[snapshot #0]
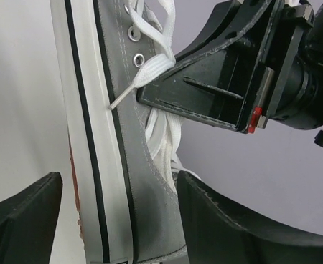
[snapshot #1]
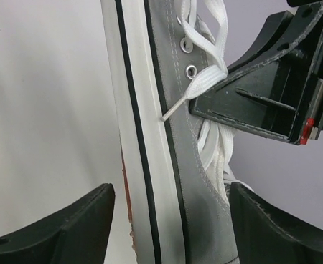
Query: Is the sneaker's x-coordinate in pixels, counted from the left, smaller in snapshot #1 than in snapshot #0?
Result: No
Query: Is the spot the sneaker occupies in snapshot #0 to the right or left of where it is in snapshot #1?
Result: Left
